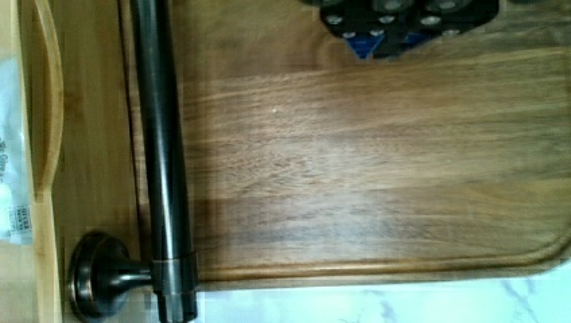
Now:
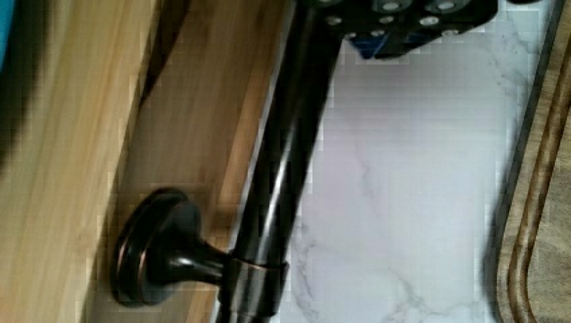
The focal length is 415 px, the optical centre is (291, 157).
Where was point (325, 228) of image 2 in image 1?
out of view
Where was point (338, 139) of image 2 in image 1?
out of view
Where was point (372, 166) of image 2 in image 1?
out of view
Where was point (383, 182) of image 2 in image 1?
out of view
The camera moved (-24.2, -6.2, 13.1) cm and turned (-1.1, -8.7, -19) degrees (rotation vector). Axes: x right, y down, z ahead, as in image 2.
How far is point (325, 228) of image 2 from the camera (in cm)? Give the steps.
In image 1: out of view, so can't triangulate
Depth ≈ 24.7 cm
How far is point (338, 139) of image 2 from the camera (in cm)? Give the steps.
In image 1: out of view, so can't triangulate
Depth ≈ 24.6 cm
